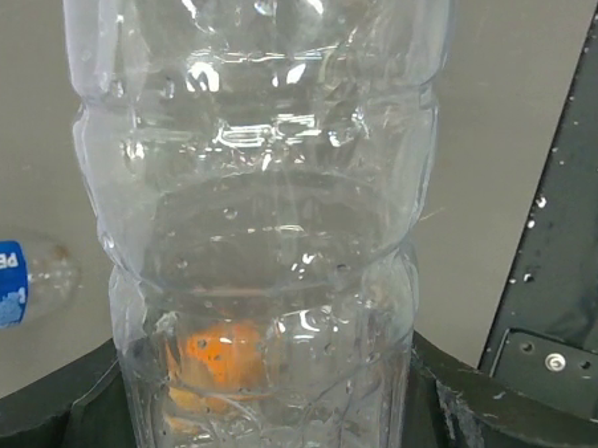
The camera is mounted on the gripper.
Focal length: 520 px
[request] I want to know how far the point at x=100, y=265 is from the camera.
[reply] 49.7 centimeters.
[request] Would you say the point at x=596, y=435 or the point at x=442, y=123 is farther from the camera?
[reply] The point at x=442, y=123.
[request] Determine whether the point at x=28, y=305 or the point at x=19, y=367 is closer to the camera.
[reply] The point at x=28, y=305.
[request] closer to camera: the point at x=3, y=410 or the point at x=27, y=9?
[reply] The point at x=3, y=410.
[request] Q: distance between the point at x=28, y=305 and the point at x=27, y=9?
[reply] 29.5 centimeters.
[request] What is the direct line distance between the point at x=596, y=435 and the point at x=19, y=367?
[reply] 58.8 centimeters.
